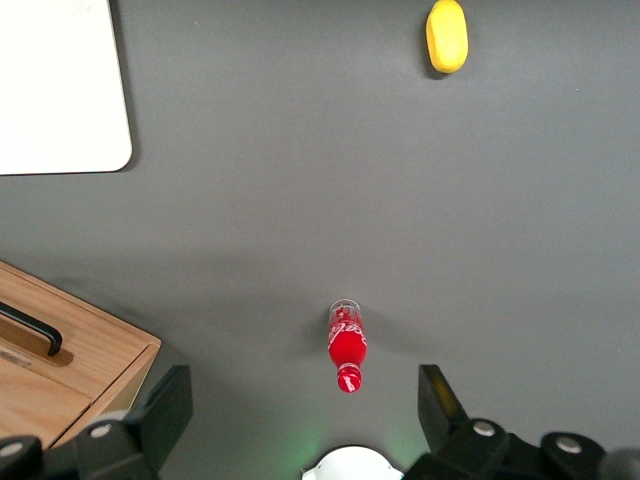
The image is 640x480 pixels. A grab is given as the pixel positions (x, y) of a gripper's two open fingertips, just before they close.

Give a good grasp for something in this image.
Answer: [[320, 380], [375, 360]]

